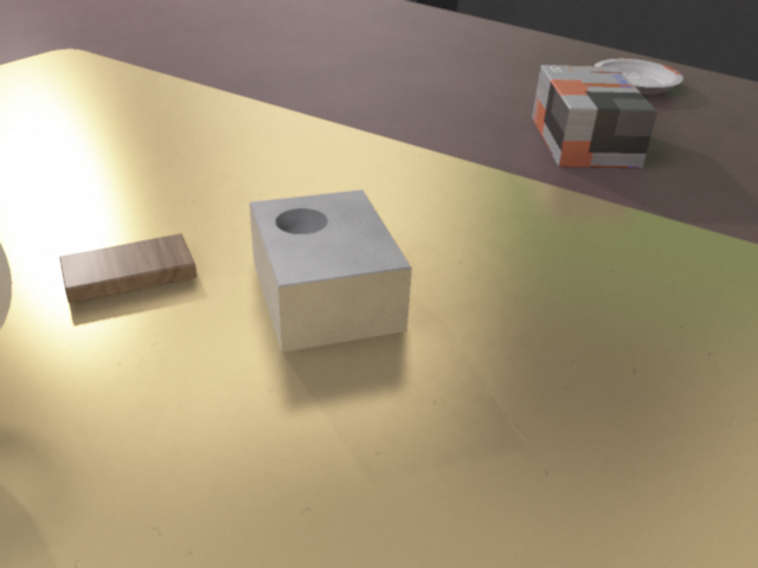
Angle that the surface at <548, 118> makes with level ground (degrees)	90°
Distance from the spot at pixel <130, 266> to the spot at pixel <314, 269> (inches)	3.4 inches
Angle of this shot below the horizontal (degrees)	35°
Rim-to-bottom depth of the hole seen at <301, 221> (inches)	0.3 inches
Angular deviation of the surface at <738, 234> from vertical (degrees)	88°
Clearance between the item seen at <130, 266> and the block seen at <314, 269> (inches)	1.0 inches
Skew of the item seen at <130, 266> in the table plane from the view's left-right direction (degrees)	24°
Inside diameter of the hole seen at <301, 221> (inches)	0.8 inches
